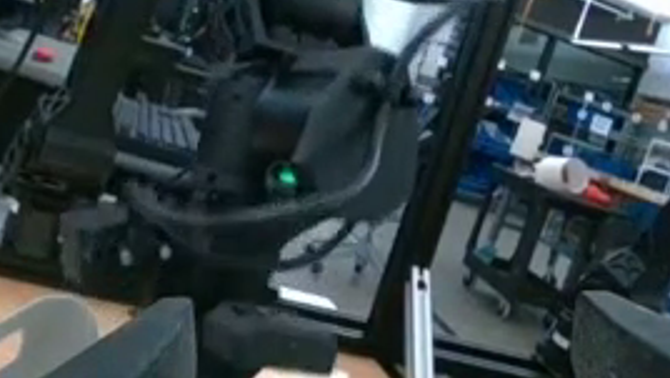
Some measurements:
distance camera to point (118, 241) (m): 0.4
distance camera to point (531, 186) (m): 4.6
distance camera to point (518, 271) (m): 4.6
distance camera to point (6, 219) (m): 0.8
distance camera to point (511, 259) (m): 4.7
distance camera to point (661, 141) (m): 4.8
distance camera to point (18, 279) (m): 0.7
